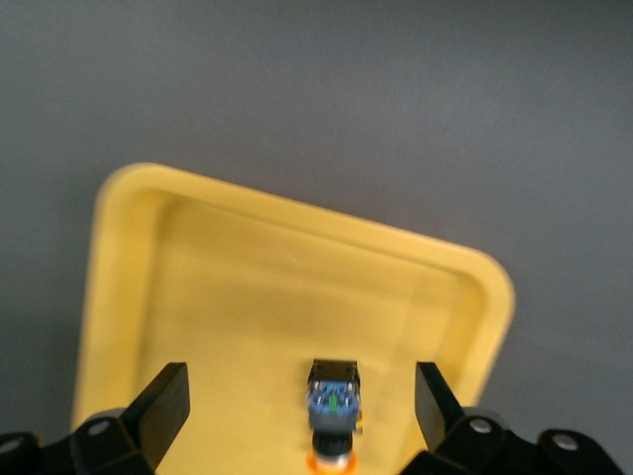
depth reading for point x=192, y=335 - 28.8 cm
camera range to point x=470, y=87 - 23.5 cm
point x=404, y=66 distance from viewpoint - 23.6 cm
point x=274, y=296 camera range - 27.6 cm
farther one between point x=364, y=26 and point x=276, y=293 - point x=276, y=293
lens-to-point x=328, y=423 distance - 25.9 cm
est. distance point x=470, y=87 to point x=364, y=26 - 7.4 cm
